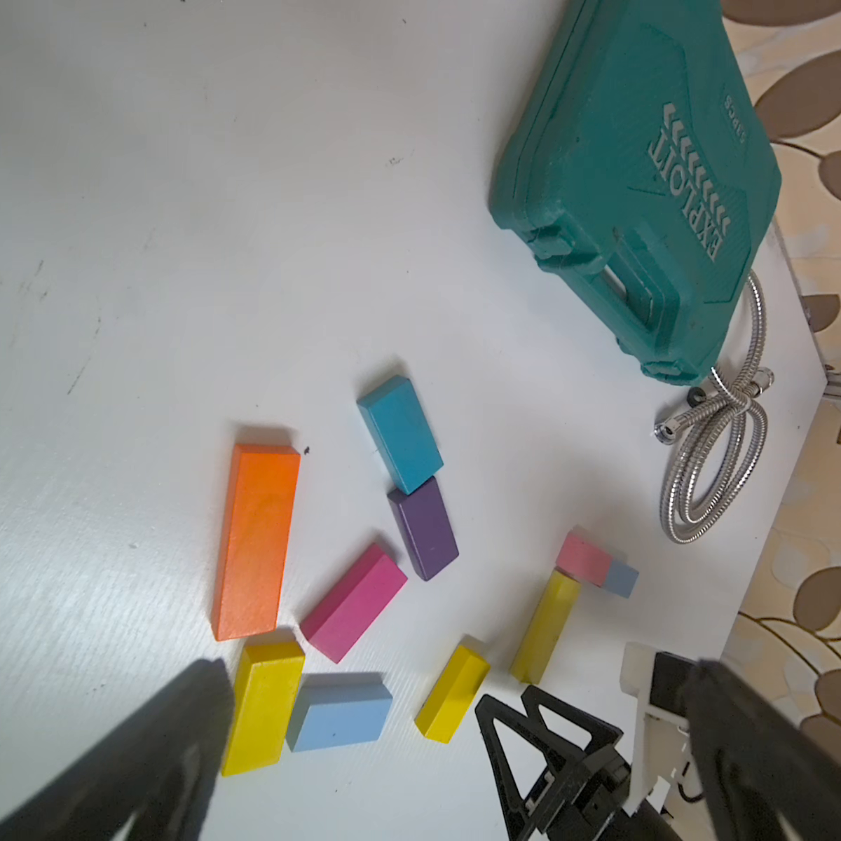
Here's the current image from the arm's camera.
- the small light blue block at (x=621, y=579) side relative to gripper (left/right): right
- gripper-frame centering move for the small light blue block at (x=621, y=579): right by 0.15 meters / down by 0.24 meters
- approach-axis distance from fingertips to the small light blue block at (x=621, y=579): 0.27 meters
